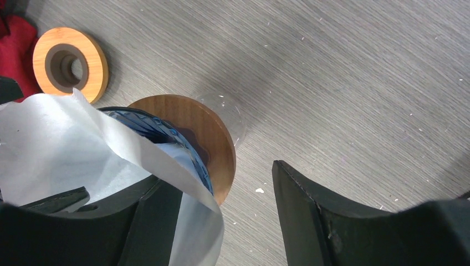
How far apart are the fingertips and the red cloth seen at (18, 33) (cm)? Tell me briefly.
Right now, the red cloth seen at (18, 33) is 34.4 centimeters from the gripper tips.
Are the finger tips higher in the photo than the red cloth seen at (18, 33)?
No.
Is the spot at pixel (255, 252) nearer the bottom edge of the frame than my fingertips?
Yes.
